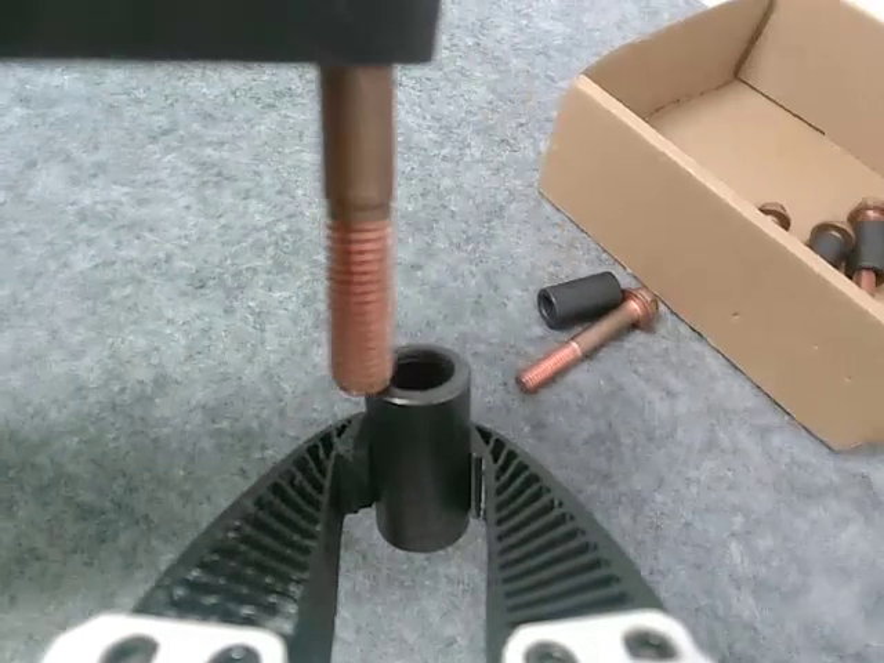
How long does the black cylindrical sleeve measure from end to end?
1) 61mm
2) 41mm
Answer: 2
To grasp the black cylindrical sleeve, what opening width is needed? Answer in mm.
Answer: 19mm
